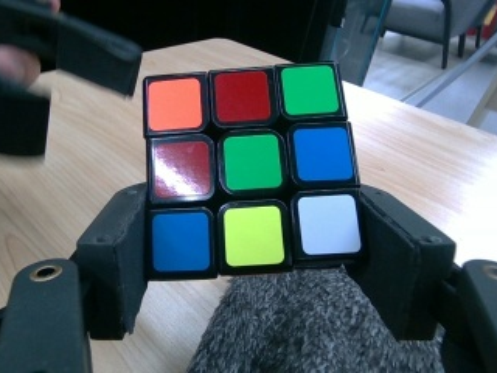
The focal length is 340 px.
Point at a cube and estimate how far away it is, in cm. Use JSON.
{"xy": [250, 163], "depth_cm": 8.3}
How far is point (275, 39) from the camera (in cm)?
136.5
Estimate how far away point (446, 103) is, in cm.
167.5
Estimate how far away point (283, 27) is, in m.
1.338
